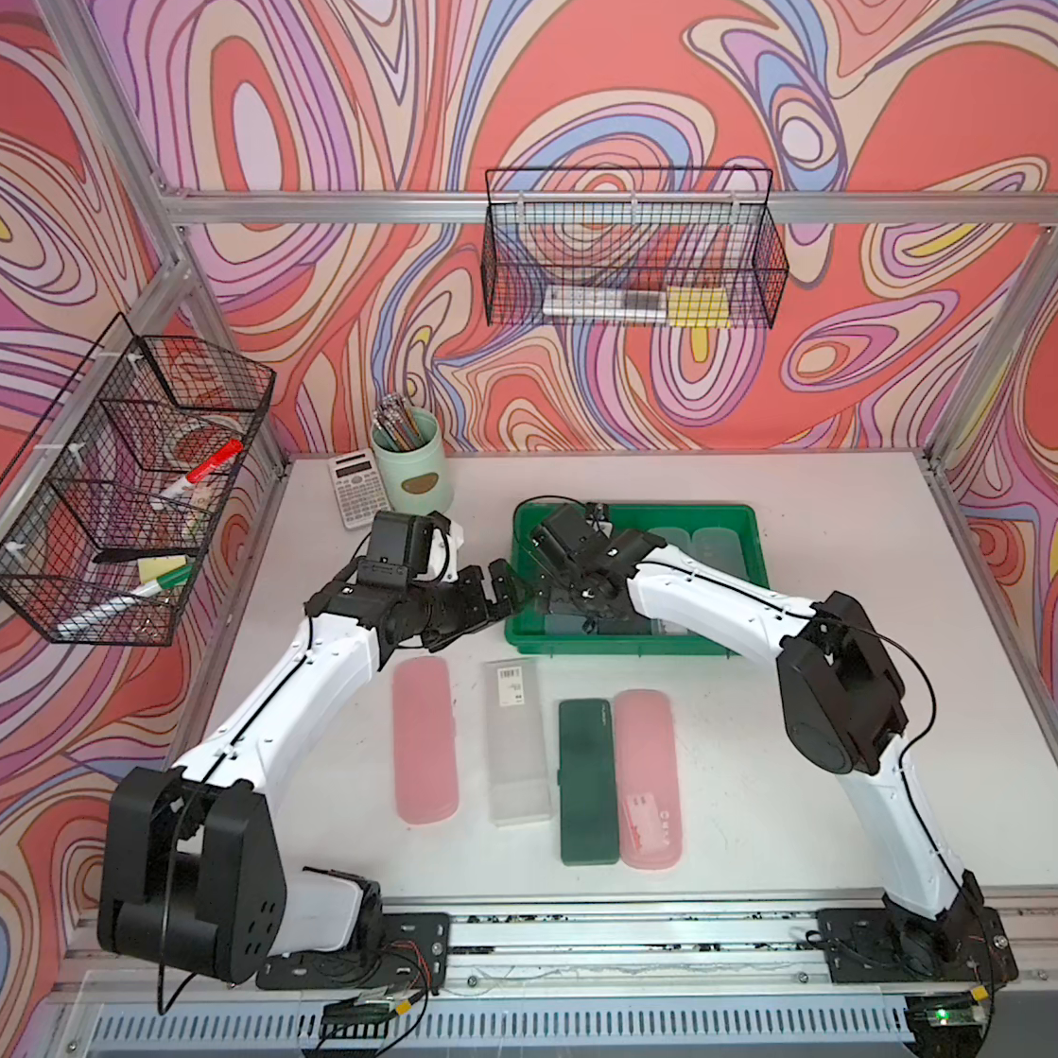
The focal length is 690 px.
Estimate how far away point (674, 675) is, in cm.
96.1
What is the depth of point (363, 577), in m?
0.67
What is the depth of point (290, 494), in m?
1.20
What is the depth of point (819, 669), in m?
0.54
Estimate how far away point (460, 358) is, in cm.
112.4
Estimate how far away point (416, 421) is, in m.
1.08
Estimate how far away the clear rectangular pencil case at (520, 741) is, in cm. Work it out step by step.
Edge pixels: (485, 743), (554, 739)
Real size: about 9.1 cm
Size in the image = sqrt((554 - 485)^2 + (743 - 739)^2) = 69 px
Depth = focal length * real size / size in the image = 690 * 9.1 / 69 = 91.0 cm
